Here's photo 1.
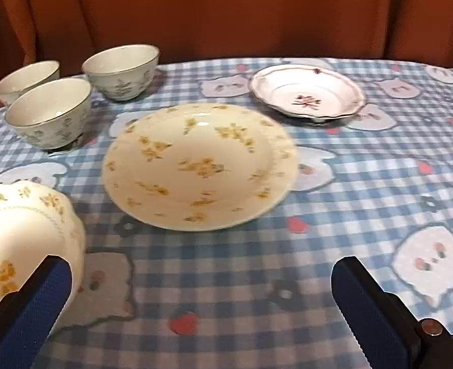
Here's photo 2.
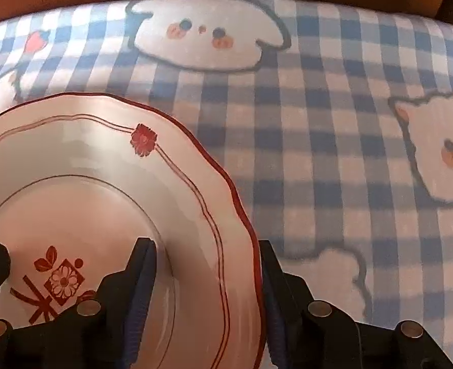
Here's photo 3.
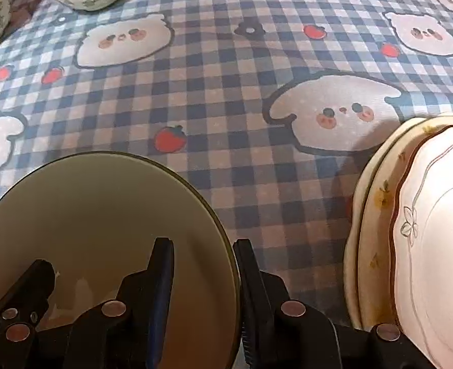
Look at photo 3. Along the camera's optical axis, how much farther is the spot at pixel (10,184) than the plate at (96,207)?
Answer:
0.081 m
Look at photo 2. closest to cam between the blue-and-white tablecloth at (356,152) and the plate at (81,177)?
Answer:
The plate
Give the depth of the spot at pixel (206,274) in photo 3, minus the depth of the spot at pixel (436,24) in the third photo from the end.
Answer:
-0.432 m
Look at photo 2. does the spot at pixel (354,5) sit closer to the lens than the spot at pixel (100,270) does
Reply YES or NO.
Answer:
NO
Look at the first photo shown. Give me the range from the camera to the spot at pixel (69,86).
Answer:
0.398 m
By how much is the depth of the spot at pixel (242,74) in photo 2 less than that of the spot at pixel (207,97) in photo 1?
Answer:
0.315 m
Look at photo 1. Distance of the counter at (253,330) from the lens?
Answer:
0.228 m
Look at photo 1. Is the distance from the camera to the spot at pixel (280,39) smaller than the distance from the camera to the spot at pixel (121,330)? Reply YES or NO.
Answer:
NO
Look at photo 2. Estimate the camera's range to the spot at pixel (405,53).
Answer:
0.182 m
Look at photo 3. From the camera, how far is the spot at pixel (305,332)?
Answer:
0.070 m
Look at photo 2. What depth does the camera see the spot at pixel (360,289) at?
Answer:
0.131 m
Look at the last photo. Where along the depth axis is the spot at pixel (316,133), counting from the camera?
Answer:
0.224 m
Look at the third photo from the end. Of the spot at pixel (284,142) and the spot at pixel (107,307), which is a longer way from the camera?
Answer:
The spot at pixel (284,142)
